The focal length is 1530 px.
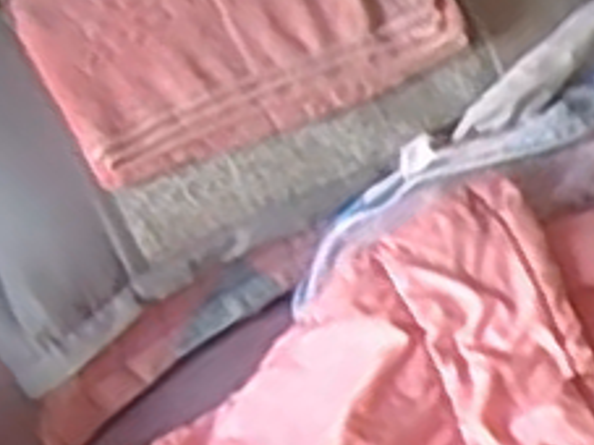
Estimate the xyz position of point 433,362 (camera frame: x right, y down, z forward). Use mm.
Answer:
(106, 109, 1200)

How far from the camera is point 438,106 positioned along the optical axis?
1.349 meters

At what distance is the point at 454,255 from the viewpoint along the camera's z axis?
4.036 ft

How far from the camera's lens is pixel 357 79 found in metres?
1.328

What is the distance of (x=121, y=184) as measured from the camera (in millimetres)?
1305

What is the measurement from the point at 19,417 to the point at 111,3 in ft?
1.370

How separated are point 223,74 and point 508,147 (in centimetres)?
26.6

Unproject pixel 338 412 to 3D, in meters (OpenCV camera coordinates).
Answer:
(0.033, 0.145, 1.192)

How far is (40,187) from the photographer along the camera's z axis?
1.348 meters

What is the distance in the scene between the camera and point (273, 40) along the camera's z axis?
1.359 metres

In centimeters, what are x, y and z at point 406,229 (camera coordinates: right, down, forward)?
(9.0, 0.5, 125.1)

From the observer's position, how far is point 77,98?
1.303 m

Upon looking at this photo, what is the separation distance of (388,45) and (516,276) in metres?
0.243

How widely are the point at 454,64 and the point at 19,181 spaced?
0.392m

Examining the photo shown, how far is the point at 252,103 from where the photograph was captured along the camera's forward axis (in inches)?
51.60

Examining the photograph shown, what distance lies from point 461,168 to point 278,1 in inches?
8.71

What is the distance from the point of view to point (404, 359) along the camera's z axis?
3.931ft
